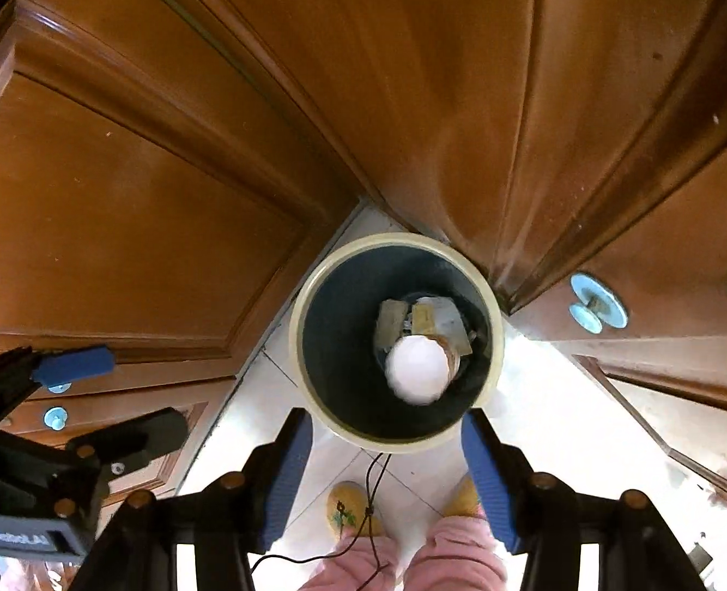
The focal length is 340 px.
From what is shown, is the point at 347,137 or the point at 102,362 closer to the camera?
the point at 102,362

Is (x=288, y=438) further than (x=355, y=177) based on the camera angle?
No

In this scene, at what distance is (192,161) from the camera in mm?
281

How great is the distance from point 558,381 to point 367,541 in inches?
16.94

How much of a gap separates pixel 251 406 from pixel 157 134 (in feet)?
1.84

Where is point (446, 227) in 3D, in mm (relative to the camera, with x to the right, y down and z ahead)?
(79, -67, 311)

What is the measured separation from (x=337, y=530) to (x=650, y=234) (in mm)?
650

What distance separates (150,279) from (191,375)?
21.5 cm

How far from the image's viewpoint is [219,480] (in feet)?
0.24

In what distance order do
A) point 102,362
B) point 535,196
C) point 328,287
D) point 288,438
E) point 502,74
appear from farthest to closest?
point 328,287, point 102,362, point 535,196, point 288,438, point 502,74

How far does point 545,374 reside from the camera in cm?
47.5

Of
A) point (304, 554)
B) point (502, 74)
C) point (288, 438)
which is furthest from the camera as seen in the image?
point (304, 554)

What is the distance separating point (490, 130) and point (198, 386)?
1.840 ft

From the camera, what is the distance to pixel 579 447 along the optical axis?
1.438 ft

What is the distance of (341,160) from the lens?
0.37 m

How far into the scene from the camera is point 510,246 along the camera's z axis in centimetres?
20.7

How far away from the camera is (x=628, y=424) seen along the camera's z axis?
1.350 ft

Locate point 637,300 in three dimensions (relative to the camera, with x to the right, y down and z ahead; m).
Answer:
(0.113, -0.001, 0.105)

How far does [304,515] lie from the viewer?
1.926 feet

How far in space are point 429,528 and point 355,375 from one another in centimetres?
30.8

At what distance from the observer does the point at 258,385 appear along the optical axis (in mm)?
646

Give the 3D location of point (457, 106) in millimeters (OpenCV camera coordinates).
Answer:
(34, -74, 110)

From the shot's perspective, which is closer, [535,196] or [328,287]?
[535,196]
